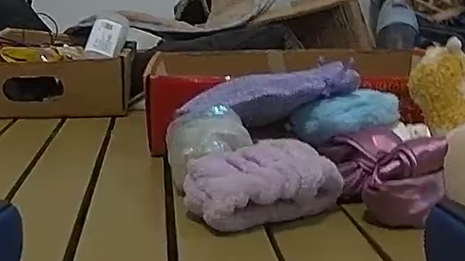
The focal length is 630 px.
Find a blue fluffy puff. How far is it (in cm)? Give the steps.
Location: (324, 118)
Opposite edges: (292, 128), (398, 101)
Size in the image = sqrt((398 - 292)^2 + (128 - 101)^2) = 109 px
Real size: about 8.6 cm
Distance from the camera = focal length * real size / size in the image = 630 * 8.6 / 109 = 49.7 cm
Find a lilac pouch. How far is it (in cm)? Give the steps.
Location: (263, 99)
Opposite edges: (177, 112), (358, 84)
Size in the image = sqrt((358 - 177)^2 + (112 - 84)^2) = 183 px
Real size: about 13.9 cm
Distance from the camera = focal length * real size / size in the image = 630 * 13.9 / 183 = 47.9 cm
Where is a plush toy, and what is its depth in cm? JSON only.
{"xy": [441, 84], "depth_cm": 48.2}
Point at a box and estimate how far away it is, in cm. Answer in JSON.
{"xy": [94, 87], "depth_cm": 73.0}
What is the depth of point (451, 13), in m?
1.208
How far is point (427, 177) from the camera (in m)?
0.374
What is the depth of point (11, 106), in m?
0.721
